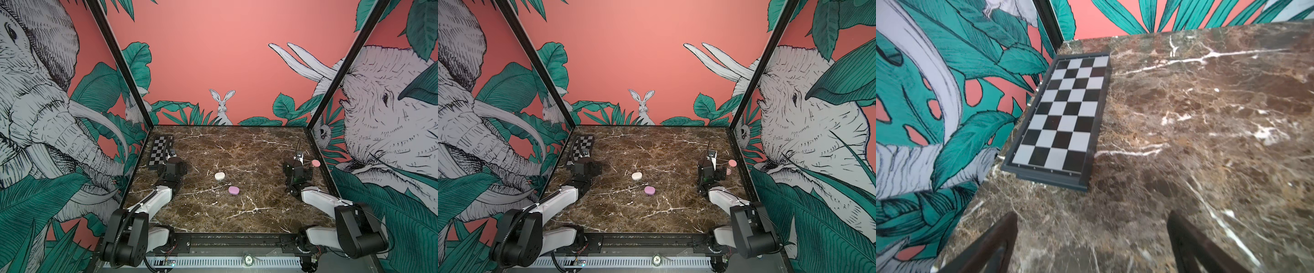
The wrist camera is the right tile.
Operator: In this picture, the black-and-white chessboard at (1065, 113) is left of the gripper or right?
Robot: Should be left.
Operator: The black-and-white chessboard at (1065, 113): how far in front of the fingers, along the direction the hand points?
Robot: 6.9 inches from the fingertips.
